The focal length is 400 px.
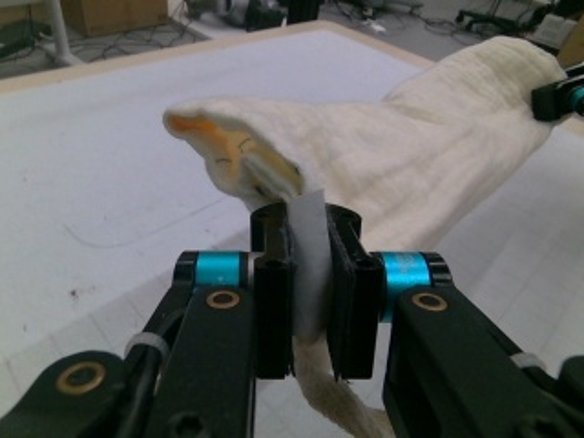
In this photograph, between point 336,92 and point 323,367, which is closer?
point 323,367

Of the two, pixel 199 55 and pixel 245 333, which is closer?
pixel 245 333

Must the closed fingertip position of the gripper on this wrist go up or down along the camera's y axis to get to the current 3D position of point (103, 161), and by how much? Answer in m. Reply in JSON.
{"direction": "up", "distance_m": 0.051}

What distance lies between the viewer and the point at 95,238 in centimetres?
23.3

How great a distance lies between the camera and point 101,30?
209.3 cm

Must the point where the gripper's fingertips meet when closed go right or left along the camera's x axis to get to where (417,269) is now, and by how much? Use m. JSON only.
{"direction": "right", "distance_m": 0.025}

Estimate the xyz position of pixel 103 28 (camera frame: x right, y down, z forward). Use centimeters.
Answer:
(-104.1, -105.1, 209.9)

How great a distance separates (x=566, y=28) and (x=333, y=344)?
355.5cm

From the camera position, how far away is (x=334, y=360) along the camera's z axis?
3.35 inches

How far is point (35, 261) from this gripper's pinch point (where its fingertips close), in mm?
177

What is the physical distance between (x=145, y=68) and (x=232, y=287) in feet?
1.339

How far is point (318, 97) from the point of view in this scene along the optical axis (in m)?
0.423

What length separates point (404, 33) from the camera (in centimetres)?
289.9

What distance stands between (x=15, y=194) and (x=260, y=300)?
0.248m

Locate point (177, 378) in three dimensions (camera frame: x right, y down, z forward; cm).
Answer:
(-1.5, 2.2, 5.2)

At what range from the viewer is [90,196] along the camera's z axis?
258mm

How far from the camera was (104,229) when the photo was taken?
23.9cm

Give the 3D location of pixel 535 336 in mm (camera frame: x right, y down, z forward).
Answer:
(138, 67, 234)

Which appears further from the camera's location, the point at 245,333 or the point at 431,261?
the point at 431,261

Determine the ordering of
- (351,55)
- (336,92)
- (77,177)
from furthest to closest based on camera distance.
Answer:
(351,55) → (336,92) → (77,177)

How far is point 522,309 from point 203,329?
9.56 inches

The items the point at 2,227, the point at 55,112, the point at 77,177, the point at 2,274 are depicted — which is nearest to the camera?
the point at 2,274

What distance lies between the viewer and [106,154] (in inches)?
11.58

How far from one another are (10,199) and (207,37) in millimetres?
2215

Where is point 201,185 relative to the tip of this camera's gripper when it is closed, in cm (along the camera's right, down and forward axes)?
(-6.7, -3.2, 17.2)

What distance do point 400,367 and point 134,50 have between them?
7.591 ft

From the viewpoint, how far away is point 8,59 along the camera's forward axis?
174.4cm
